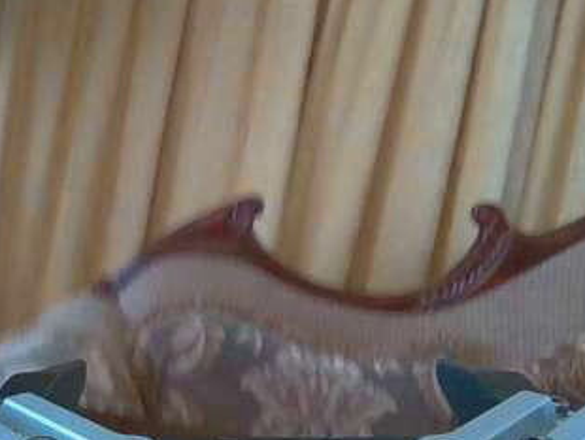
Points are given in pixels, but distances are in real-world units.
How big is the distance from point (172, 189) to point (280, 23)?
0.61 m

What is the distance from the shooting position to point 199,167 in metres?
2.31

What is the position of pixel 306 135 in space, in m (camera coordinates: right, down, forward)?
(0.040, -0.261, 2.289)

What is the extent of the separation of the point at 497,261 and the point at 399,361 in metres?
0.39

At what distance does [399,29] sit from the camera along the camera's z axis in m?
2.26

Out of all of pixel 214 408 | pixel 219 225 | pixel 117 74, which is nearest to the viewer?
pixel 214 408

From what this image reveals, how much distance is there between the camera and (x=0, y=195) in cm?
224.6

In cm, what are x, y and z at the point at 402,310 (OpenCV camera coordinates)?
(25.8, 21.4, 180.0)

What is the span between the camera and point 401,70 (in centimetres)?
227.6

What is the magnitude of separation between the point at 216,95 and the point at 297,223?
1.545 feet

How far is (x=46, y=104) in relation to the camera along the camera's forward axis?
2250 millimetres

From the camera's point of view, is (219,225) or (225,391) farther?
(219,225)

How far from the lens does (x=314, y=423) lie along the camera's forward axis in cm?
150.8

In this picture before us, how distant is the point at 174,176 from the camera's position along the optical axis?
2309 mm

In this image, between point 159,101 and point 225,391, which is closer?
point 225,391

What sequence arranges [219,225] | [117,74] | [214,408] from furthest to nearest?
[117,74]
[219,225]
[214,408]

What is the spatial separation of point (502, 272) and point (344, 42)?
0.88m

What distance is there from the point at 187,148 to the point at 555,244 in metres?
1.10

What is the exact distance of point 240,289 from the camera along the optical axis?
1.72 m

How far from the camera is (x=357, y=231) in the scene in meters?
2.33

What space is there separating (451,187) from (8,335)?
146.9 cm

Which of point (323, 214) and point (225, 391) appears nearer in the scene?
point (225, 391)

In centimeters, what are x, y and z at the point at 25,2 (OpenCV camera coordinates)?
(-82.0, -66.8, 220.4)
